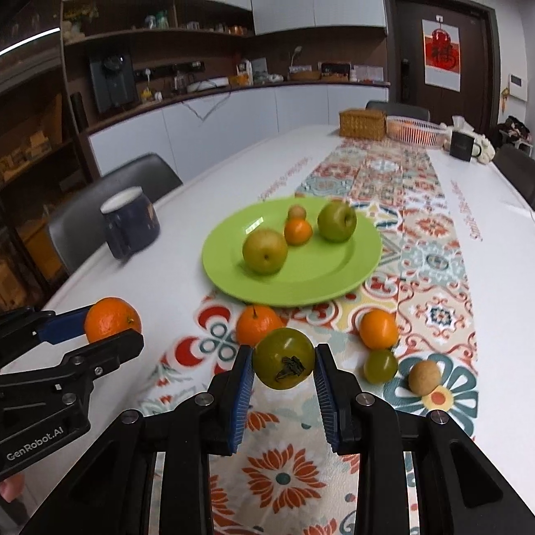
Q: For the small brown fruit seen at (424,376) to have a smaller x coordinate than the green apple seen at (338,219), which way must the x-axis increase across the image: left or right?
A: Left.
Q: Rotate this picture by 180°. Which side is the green apple on relative to the small brown fruit seen at (424,376), left or right?
A: Right.
Q: Going from the top of the image toward the bottom, which do you get to later: the small brown fruit seen at (424,376) or the green apple?
A: The small brown fruit.
Q: Of the statements the green apple is nearer or the small brown fruit seen at (424,376) is nearer, regarding closeness to the lens, which one holds?
A: The small brown fruit is nearer.
Q: If a label said the small brown fruit seen at (424,376) is shorter than the green apple, would the label be inaccurate?
A: No.
